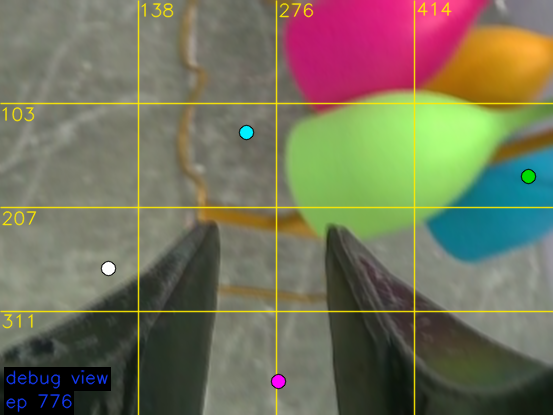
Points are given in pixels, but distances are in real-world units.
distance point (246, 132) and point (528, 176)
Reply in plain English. Straight line: 278 millimeters.
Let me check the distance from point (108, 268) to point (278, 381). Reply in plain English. Close to 182 millimeters.
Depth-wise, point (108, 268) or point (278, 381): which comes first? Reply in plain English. Point (108, 268), I think.
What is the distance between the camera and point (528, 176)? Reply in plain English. Point (528, 176) sits about 394 millimeters away.
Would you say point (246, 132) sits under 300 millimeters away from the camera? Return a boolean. false
